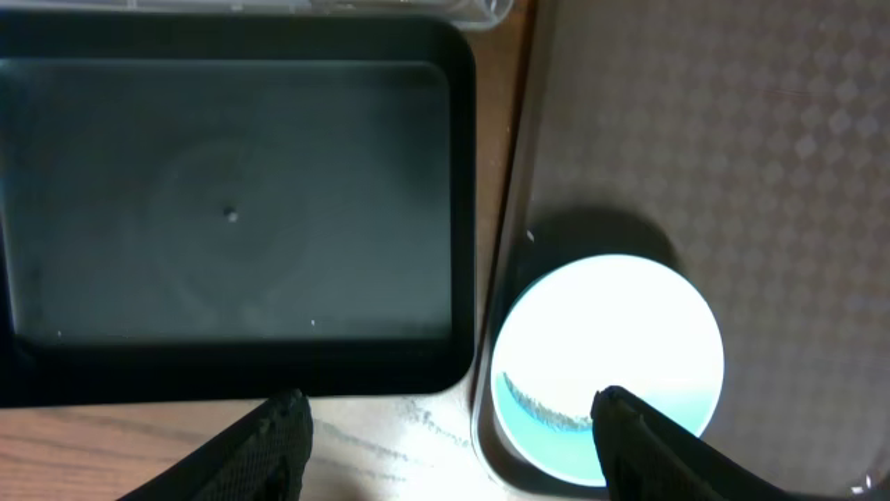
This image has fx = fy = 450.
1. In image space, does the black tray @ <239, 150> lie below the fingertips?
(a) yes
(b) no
(b) no
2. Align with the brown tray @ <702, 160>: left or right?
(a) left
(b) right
(b) right
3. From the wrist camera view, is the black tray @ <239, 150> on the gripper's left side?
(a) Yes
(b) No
(a) Yes
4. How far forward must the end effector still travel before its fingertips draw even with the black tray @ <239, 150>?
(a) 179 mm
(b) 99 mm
(a) 179 mm
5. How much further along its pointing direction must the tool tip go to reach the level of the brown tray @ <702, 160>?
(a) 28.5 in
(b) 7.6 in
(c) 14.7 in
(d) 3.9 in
(b) 7.6 in
